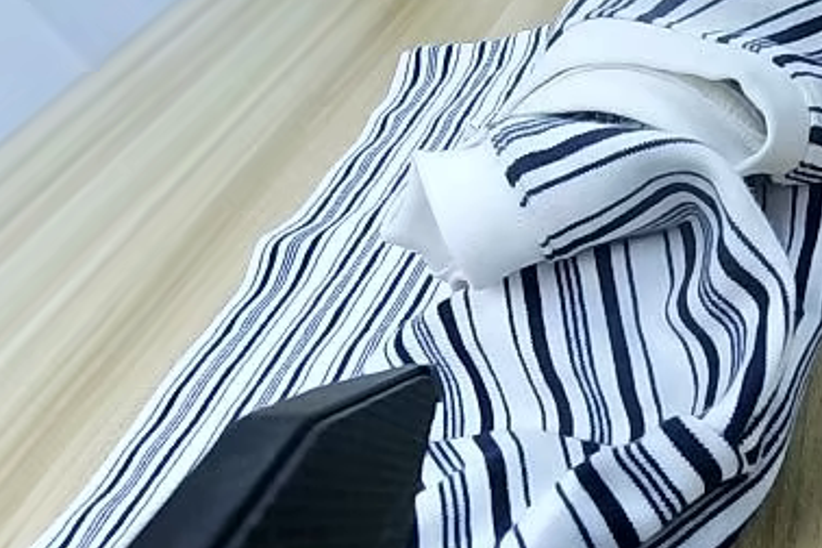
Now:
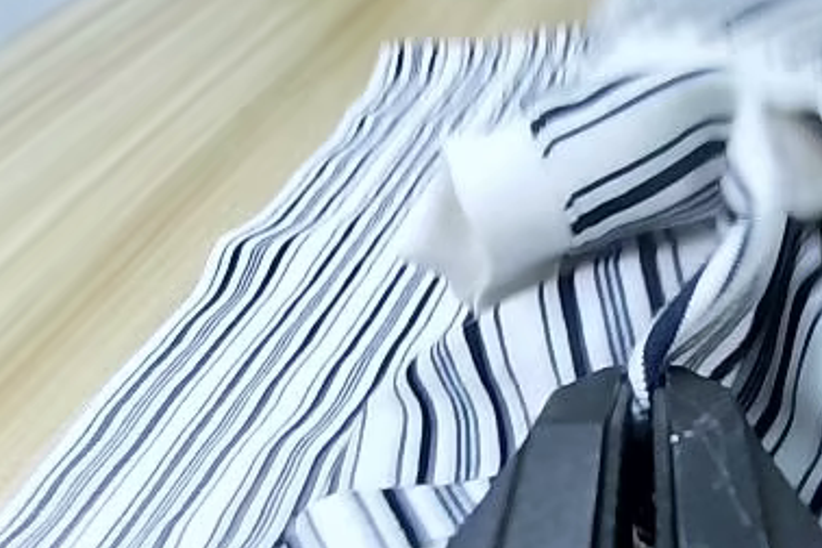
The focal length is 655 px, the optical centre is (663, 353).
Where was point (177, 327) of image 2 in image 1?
[226, 319]
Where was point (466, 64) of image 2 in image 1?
[476, 59]
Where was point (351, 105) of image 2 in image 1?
[375, 108]
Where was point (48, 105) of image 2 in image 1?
[126, 122]
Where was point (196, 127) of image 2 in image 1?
[248, 134]
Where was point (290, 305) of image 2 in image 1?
[319, 292]
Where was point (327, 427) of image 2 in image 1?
hidden
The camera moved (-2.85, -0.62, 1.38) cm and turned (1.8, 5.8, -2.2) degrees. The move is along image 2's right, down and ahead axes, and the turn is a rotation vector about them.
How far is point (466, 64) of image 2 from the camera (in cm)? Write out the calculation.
Same point in image 1: (476, 59)
Lens distortion: small
Without the rotation = (476, 59) rotated by (-1.8, -5.8, 2.2) degrees = (417, 66)
Parallax in x = 417 - 466 = -49 px
Pixels from centre = 417 - 663 = -246 px
Depth = (focal length * move right - pixels from centre * move ahead) / parallax = (655 * (-2.85) - (-246) * 1.38) / (-49) = (-1866.75 - (-339.48)) / (-49) = -1527.27 / (-49) = 31.2 cm
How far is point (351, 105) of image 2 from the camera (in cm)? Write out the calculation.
Same point in image 1: (375, 108)
Lens distortion: small
Without the rotation = (375, 108) rotated by (-1.8, -5.8, 2.2) degrees = (306, 107)
Parallax in x = 306 - 351 = -45 px
Pixels from centre = 306 - 663 = -357 px
Depth = (focal length * move right - pixels from centre * move ahead) / parallax = (655 * (-2.85) - (-357) * 1.38) / (-45) = (-1866.75 - (-492.66)) / (-45) = -1374.09 / (-45) = 30.5 cm
